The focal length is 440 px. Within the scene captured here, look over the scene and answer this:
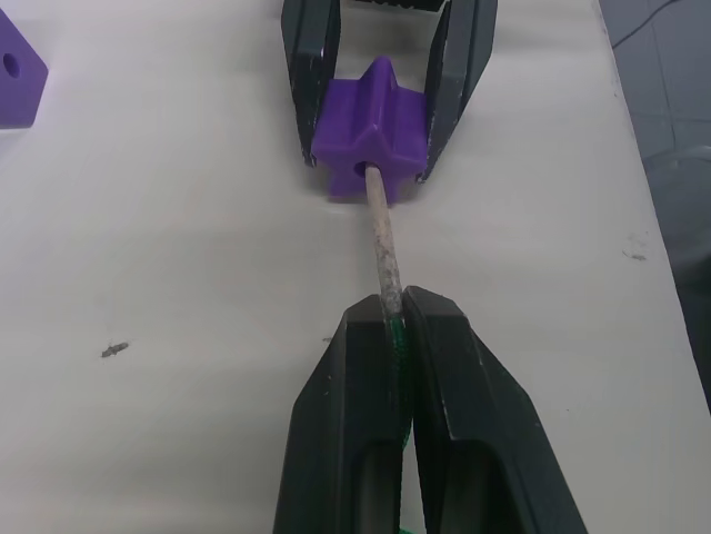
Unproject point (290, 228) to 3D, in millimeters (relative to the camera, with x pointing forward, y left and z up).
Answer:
(131, 19, 11)

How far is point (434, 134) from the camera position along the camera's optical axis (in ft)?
0.390

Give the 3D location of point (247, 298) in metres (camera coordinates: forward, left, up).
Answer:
(0.123, 0.030, -0.009)

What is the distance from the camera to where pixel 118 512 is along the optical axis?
0.336 ft

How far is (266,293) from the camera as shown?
4.84 inches

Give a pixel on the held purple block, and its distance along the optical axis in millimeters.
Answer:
(369, 132), 111 millimeters

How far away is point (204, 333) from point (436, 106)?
0.088 metres

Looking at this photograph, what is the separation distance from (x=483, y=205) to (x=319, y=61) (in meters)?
0.063

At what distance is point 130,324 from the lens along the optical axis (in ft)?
0.397

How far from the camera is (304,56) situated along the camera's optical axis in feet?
0.389

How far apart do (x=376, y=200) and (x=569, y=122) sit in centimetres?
7.9

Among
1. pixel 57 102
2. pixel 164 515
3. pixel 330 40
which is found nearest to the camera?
pixel 164 515

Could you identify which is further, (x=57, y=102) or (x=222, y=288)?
(x=57, y=102)

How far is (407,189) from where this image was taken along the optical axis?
136 millimetres

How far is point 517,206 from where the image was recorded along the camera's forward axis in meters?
0.133

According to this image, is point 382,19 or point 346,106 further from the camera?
point 382,19

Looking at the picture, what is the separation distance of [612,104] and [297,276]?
0.125m

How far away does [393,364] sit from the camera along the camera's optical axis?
0.071 metres
